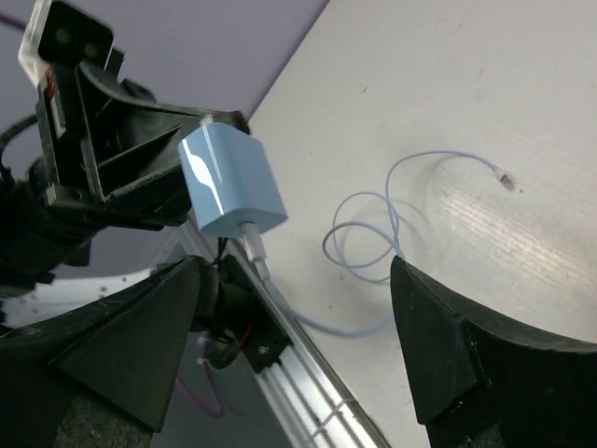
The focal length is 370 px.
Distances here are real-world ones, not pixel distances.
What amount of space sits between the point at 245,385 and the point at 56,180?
0.41 meters

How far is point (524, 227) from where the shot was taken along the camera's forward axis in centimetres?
35.6

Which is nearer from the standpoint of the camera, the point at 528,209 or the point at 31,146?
the point at 528,209

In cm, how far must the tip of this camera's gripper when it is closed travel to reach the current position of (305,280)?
36.6

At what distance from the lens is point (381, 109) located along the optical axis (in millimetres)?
516

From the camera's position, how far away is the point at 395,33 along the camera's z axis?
546mm

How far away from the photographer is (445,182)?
423 millimetres

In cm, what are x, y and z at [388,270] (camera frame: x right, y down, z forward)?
(9.8, 5.7, 43.5)

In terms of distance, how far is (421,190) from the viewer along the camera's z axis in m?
0.44

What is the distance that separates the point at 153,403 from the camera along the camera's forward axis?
107 mm

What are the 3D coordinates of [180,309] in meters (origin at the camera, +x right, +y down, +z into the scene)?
(-0.044, 0.031, 0.129)

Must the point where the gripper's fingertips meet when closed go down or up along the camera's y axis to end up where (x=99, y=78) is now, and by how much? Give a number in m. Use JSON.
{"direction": "up", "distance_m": 0.103}

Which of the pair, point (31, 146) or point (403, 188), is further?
point (31, 146)

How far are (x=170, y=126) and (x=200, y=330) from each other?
1.139 feet

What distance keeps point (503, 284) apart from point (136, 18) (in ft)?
1.98

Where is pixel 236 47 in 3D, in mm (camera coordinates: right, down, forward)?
(-121, -307, 639)

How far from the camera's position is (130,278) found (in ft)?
1.51

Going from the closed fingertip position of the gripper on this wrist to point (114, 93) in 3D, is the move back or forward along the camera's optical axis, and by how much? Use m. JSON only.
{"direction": "forward", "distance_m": 0.057}

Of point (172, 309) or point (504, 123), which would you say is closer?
point (172, 309)

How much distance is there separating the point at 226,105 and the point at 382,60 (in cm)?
30.0

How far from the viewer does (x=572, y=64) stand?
373mm

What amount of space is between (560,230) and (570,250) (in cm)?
2.1

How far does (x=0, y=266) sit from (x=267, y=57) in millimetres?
559

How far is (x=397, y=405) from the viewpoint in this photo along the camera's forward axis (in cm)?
37.9

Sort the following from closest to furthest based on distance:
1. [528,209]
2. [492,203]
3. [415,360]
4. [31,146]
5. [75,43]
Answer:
1. [415,360]
2. [75,43]
3. [528,209]
4. [492,203]
5. [31,146]

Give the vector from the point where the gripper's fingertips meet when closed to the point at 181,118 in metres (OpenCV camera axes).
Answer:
(-0.060, -0.073, 0.043)

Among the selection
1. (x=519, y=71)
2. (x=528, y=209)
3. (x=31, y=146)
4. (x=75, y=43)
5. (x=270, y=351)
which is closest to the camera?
(x=75, y=43)
